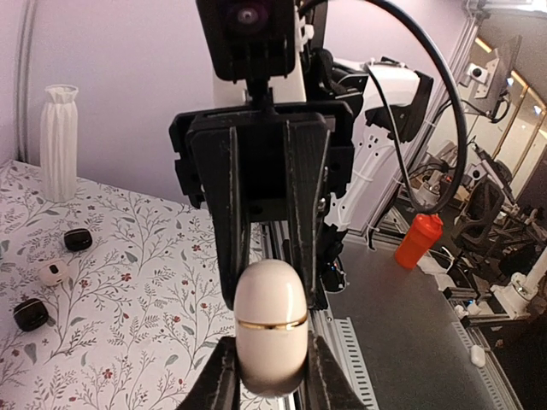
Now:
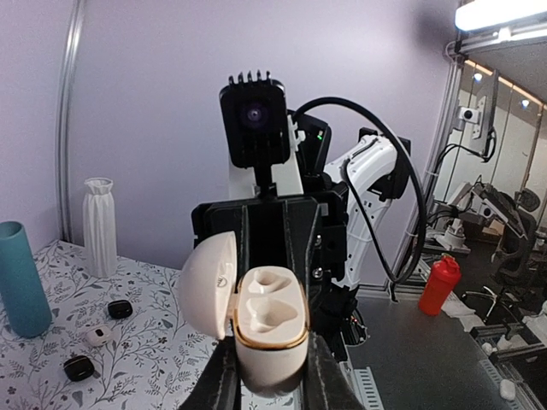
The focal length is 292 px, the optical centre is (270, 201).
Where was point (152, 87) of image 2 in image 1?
out of view
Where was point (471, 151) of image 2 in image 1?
[476, 109]
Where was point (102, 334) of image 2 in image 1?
[57, 271]
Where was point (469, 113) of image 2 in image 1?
[478, 71]
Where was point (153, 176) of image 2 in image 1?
[125, 86]
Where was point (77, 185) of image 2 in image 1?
[37, 94]
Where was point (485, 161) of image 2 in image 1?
[492, 121]
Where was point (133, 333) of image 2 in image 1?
[93, 269]
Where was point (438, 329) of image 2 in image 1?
[414, 284]
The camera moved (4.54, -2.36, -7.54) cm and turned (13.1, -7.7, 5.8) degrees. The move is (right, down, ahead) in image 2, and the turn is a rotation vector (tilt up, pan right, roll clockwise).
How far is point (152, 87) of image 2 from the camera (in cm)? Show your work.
In image 1: out of view, so can't triangulate
Depth ≈ 65.2 cm
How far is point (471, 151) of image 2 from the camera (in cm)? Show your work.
In image 1: (476, 109)
Lens distortion: too large to triangulate
Depth ≈ 61.1 cm
